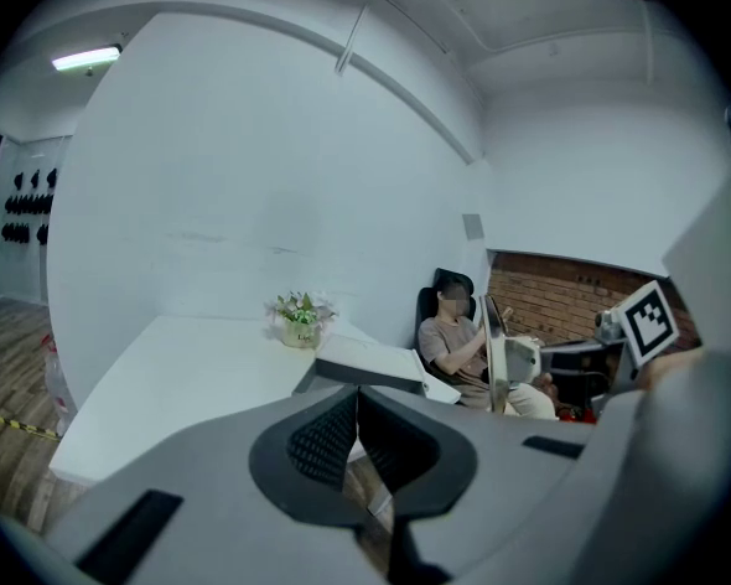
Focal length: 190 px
point (480, 148) or the container seen at (364, 369) in front:
The container seen at (364, 369).
foreground pick, point (476, 201) vs point (465, 146):
Point (465, 146).
depth separation point (301, 248) to point (466, 317):
0.46 metres.
measured depth of point (461, 233):
1.43 metres.
point (465, 262) camera range:
1.51 metres.
dist the container seen at (364, 369) to point (461, 233):
1.47 metres.
Euclidean distance point (476, 201) to point (301, 248):
1.57 metres.
